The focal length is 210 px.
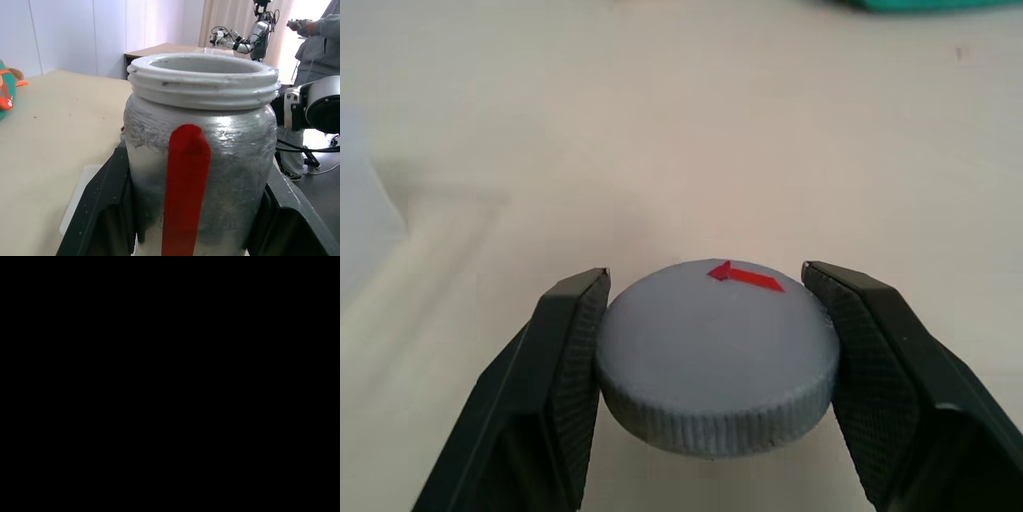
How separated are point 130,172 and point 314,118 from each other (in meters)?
0.28

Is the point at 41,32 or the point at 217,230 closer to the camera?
the point at 217,230

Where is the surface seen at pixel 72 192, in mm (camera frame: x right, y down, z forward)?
(-129, 85, 278)

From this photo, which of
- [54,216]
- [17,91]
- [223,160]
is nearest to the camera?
[223,160]

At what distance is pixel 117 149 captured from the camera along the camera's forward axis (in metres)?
0.08

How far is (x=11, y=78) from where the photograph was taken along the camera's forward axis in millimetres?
511

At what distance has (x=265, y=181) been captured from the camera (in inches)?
2.43

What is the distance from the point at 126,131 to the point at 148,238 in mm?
35

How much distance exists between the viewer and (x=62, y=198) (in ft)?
0.88

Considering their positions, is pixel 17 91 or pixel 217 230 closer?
pixel 217 230

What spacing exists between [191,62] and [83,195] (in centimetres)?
5.7

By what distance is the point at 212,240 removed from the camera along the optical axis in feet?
0.20

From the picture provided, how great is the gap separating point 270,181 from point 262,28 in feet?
3.29

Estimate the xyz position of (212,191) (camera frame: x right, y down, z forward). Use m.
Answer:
(0.012, 0.017, 0.056)

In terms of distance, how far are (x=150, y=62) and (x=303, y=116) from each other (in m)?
0.29

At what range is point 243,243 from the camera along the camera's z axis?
0.07m

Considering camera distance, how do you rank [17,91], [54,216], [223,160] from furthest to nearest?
[17,91] > [54,216] > [223,160]

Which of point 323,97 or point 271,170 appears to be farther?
point 323,97

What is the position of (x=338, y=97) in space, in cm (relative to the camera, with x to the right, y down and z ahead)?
(20.4, -3.7, 25.0)

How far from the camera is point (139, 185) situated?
6.3 cm

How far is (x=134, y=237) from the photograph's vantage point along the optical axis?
0.228 ft

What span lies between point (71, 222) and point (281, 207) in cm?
5.7

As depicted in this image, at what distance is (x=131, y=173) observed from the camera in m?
0.07
